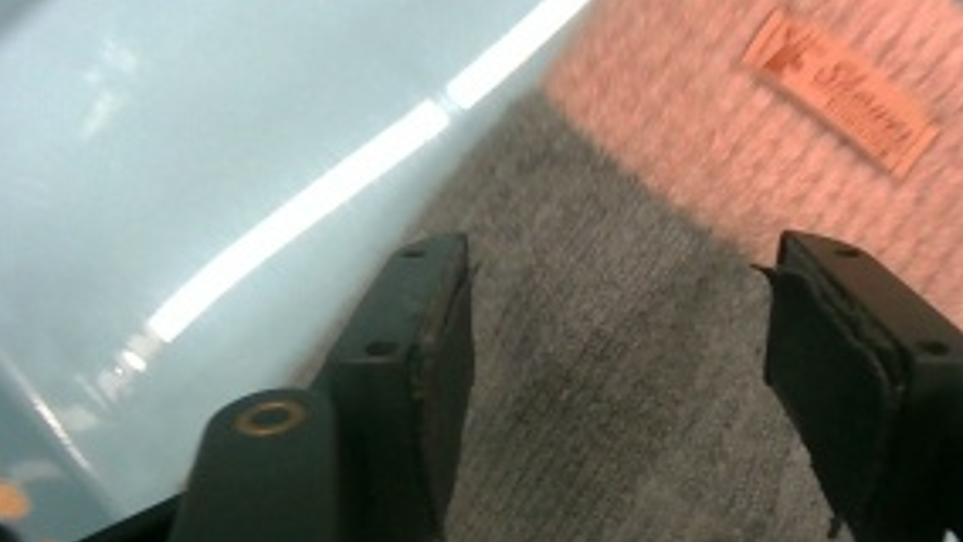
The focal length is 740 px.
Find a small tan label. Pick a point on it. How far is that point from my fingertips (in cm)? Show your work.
Where the fingertips would meet: pixel (639, 318), depth ≈ 11.2 cm
Small tan label: pixel (798, 59), depth ≈ 15.0 cm
Forward = object depth - fingertip depth = 15.0 - 11.2 = 3.8 cm
Right of the fingertips ≈ 3.6 cm
Down from the fingertips ≈ -5.2 cm
Distance = sqrt(forward^2 + right^2 + down^2) = sqrt(3.8^2 + 3.6^2 + (-5.2)^2) = 7.4 cm
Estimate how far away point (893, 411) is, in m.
0.07
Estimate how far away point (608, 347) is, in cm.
14.6
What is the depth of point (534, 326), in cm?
14.8
